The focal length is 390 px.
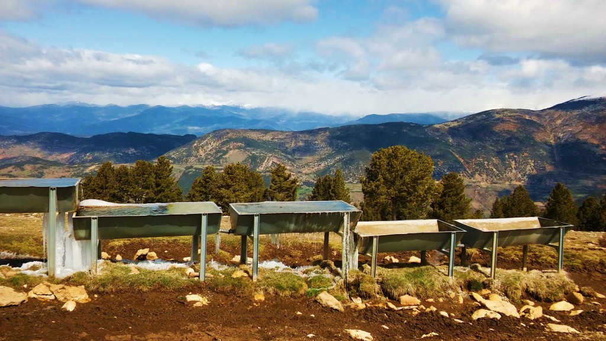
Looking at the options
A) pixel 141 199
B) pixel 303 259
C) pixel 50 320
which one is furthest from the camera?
pixel 141 199

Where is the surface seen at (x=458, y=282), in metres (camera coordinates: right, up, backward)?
(7.40, -5.31, -18.58)

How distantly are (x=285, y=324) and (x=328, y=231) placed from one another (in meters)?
6.02

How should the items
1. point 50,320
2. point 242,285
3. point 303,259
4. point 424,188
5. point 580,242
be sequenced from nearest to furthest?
point 50,320 → point 242,285 → point 303,259 → point 580,242 → point 424,188

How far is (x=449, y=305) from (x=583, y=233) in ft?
89.0

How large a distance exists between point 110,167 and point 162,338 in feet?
172

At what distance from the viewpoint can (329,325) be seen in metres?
14.0

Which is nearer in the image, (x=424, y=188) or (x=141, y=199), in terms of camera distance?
(x=424, y=188)

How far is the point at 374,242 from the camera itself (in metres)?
17.9

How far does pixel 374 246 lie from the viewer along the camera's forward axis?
17.9 m

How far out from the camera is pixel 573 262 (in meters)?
24.5

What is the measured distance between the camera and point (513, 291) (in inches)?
717

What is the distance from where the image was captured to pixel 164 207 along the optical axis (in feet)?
59.4

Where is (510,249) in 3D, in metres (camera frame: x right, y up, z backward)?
(15.08, -5.72, -28.45)

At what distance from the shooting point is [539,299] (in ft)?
60.1

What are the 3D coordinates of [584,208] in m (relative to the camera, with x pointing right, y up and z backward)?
(45.40, -6.11, -63.16)

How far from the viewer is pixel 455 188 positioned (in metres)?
48.9

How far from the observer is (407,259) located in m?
25.6

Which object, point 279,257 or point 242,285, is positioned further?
point 279,257

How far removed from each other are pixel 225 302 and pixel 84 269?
6088 millimetres

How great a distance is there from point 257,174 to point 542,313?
49.1 meters

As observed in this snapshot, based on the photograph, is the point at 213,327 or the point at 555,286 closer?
the point at 213,327

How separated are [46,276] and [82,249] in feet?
5.08
